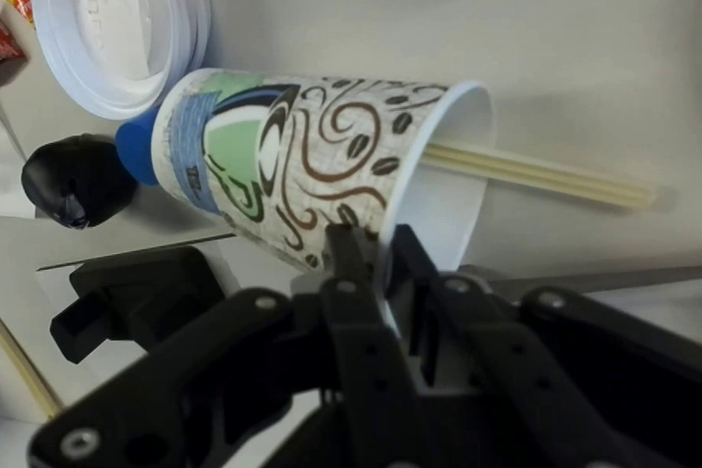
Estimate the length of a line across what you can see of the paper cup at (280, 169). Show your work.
Physical span ≈ 13.0 cm
Edges: (153, 163), (485, 179)
Span in the image = √((485 − 153)² + (179 − 163)²) = 332 px
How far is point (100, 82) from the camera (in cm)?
28.4
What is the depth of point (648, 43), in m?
0.18
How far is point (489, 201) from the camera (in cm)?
23.3
